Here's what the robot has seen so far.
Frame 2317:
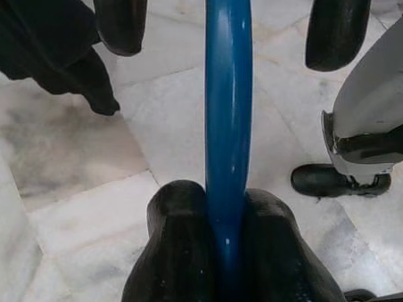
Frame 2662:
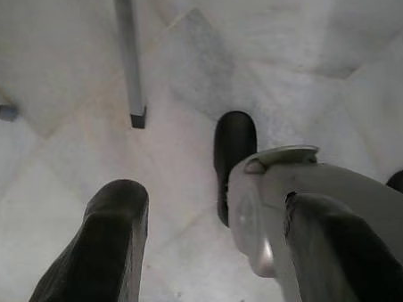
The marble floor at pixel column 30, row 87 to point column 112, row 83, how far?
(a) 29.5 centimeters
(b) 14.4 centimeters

b

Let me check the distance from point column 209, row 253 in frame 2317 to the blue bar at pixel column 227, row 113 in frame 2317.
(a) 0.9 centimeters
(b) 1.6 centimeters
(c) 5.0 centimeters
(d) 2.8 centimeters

d

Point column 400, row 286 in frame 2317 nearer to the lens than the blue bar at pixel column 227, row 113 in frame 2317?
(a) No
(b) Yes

a

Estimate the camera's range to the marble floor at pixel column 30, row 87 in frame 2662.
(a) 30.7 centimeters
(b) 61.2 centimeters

b

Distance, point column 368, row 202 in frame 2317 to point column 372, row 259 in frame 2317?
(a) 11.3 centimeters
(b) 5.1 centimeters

a

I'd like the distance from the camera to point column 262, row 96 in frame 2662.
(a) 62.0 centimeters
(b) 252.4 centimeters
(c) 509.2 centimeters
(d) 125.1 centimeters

a

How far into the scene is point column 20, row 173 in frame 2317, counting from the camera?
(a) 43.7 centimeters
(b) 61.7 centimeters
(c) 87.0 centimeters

c

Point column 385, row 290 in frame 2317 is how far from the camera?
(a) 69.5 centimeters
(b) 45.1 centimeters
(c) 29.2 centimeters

a

